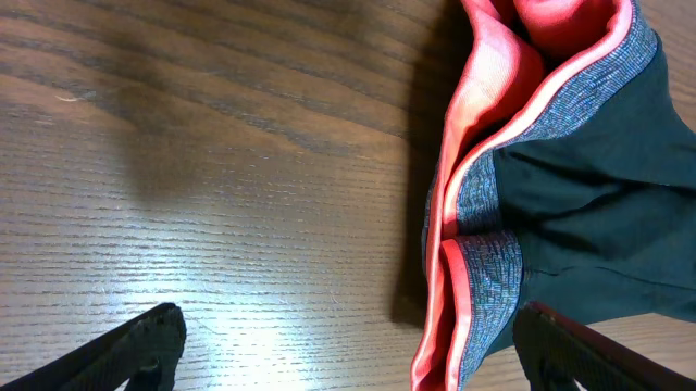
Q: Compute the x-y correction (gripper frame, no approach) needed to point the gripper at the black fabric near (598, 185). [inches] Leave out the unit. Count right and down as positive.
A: [6.7, 1.1]
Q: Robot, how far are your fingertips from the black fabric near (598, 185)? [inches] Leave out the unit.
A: 9.0
